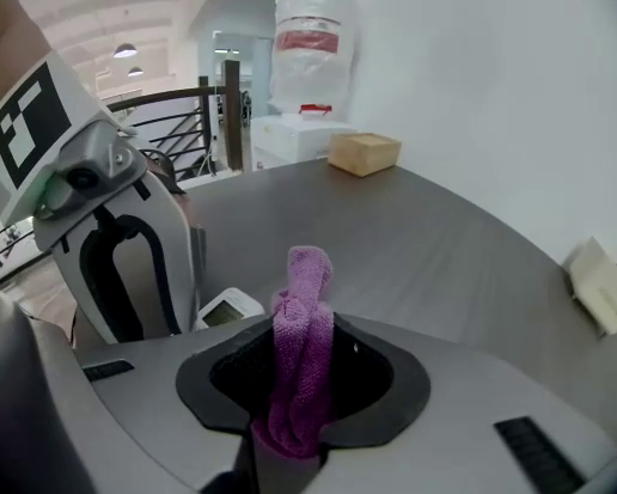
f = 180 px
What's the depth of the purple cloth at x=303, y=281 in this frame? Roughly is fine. 4 in
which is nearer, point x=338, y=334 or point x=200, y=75 point x=338, y=334
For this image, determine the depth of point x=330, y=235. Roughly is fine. 10 in
